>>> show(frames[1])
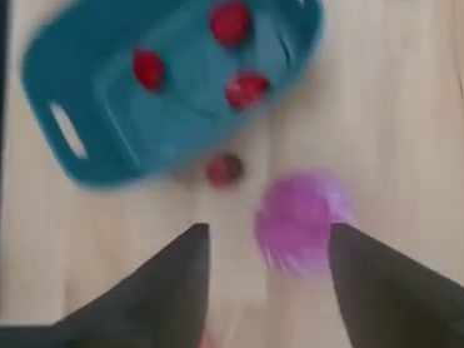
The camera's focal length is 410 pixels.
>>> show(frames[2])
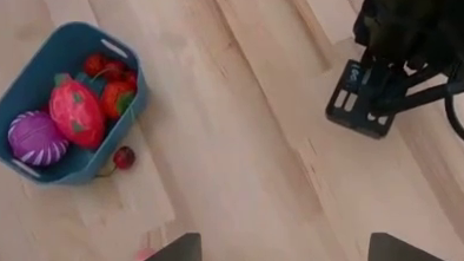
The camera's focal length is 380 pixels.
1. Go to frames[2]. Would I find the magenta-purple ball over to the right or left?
left
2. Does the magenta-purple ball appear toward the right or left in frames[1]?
right
